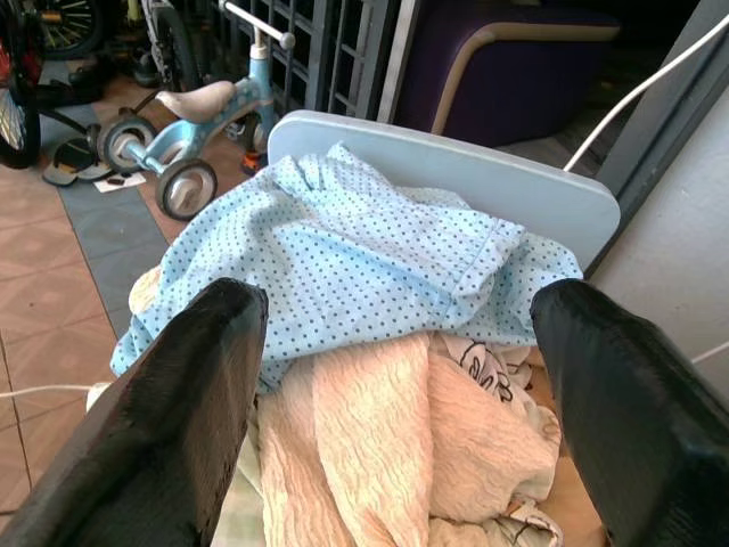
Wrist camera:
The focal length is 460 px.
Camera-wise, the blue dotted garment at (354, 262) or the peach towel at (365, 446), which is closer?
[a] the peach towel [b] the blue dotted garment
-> [a] the peach towel
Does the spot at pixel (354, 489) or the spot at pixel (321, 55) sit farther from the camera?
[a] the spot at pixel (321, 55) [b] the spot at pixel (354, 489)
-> [a] the spot at pixel (321, 55)
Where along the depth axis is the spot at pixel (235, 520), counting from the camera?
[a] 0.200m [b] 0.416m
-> [a] 0.200m
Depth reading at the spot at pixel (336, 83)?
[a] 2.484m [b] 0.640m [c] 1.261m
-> [c] 1.261m
